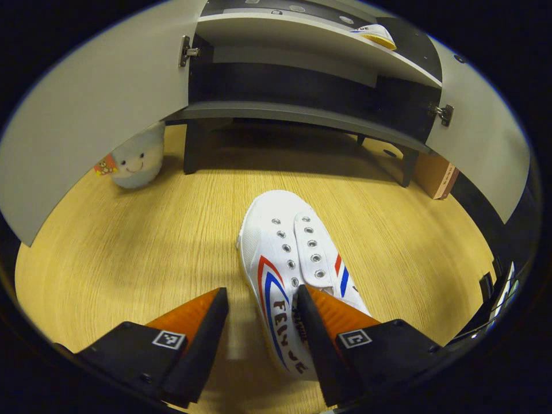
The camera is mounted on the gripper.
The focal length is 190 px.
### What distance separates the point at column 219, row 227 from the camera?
Roughly 0.193 m

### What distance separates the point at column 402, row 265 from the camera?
Roughly 0.179 m

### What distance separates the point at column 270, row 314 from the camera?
Roughly 0.115 m

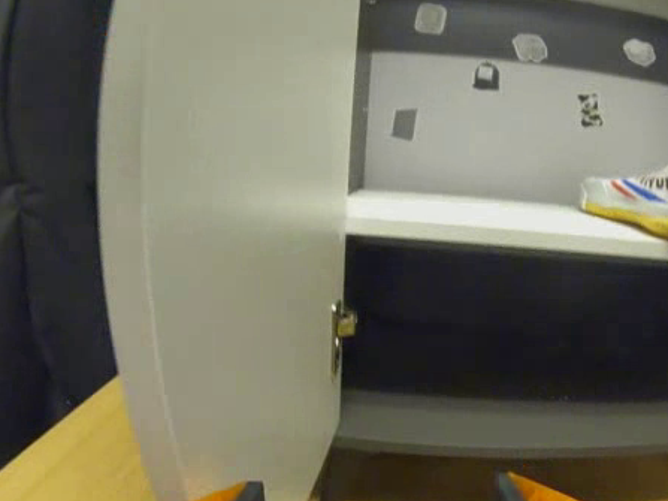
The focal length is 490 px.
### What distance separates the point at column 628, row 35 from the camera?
Roughly 0.447 m

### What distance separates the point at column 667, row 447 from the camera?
Roughly 0.295 m

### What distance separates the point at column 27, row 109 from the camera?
Roughly 0.691 m

